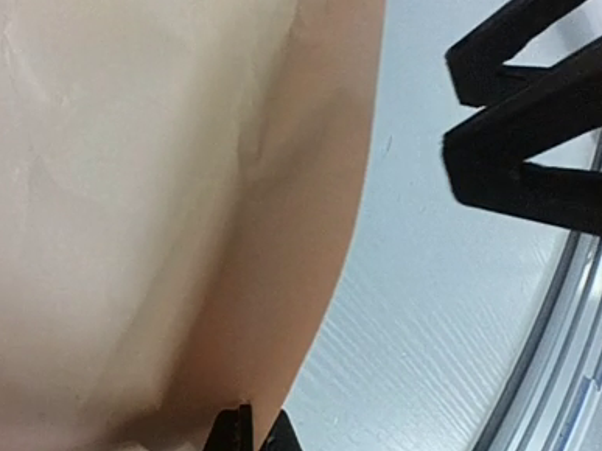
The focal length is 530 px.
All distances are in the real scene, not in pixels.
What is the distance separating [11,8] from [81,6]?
0.021m

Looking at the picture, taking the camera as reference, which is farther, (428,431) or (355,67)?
(428,431)

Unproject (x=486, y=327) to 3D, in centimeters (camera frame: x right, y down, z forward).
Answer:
(9.2, 5.2, 25.1)

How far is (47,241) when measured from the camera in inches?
5.12

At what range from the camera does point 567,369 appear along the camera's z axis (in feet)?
0.939

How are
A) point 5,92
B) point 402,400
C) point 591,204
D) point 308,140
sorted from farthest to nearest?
point 402,400
point 308,140
point 5,92
point 591,204

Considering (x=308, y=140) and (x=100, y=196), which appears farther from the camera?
(x=308, y=140)

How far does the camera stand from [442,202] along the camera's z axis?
0.231 meters

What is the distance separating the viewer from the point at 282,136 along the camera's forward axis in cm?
17.9

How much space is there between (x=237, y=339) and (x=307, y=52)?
0.105 meters

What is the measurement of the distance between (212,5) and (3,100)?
2.98 inches

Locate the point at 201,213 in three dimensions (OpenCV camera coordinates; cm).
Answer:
(-3.0, -0.3, 16.0)

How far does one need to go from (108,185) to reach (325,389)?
105 mm

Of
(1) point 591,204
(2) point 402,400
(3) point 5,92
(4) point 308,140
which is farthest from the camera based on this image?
(2) point 402,400

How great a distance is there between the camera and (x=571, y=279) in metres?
0.299

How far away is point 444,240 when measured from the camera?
0.231 metres

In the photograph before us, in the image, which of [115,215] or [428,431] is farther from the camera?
[428,431]

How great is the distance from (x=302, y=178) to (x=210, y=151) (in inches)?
1.41

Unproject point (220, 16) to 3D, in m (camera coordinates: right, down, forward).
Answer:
(-0.026, -0.069, 0.164)

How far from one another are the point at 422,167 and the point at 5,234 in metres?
0.165

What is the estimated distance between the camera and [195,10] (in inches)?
6.24

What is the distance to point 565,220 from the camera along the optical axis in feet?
0.319

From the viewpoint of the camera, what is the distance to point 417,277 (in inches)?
8.63
